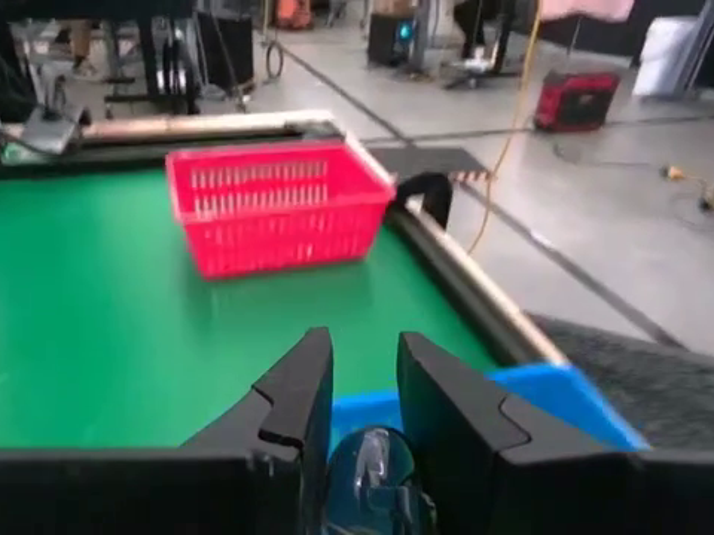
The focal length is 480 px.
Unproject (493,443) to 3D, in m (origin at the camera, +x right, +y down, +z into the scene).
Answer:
(0.017, 0.022, 0.061)

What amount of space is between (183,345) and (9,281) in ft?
0.479

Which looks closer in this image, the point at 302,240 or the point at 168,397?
the point at 168,397

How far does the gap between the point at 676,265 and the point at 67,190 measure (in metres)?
2.283

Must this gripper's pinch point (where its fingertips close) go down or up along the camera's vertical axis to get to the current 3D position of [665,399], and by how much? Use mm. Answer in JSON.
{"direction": "down", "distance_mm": 152}

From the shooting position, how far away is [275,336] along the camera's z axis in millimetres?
298

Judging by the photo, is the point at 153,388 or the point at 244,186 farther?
the point at 244,186

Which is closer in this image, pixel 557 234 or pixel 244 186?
pixel 244 186

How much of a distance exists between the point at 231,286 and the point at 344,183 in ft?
0.451

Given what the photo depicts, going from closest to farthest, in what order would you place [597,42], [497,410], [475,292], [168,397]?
1. [497,410]
2. [168,397]
3. [475,292]
4. [597,42]

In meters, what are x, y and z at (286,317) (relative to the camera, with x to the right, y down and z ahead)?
(-0.047, 0.033, 0.315)

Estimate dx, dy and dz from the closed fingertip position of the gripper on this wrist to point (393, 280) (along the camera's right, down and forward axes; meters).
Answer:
(0.024, -0.010, 0.247)

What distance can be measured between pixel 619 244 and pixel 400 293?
217.1cm

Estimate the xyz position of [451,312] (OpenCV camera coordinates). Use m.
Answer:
(0.063, 0.031, 0.329)

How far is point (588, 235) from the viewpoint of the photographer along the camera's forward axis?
2.267m

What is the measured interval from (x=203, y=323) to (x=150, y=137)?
30.9 centimetres

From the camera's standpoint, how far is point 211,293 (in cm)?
32.8

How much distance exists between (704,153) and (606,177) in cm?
95.9

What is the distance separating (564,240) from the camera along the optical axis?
2.209m

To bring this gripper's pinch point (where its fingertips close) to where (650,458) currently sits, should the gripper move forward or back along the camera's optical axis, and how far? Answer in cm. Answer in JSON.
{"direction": "back", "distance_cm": 7.2}

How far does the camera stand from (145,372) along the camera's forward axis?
26.4 cm

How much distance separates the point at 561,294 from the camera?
6.039ft

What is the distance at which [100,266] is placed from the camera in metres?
0.340

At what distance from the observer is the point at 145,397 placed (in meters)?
0.249

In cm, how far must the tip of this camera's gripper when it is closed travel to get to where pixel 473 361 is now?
19.8

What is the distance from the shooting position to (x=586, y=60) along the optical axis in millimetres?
4035

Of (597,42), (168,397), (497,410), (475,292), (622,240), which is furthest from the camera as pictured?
(597,42)
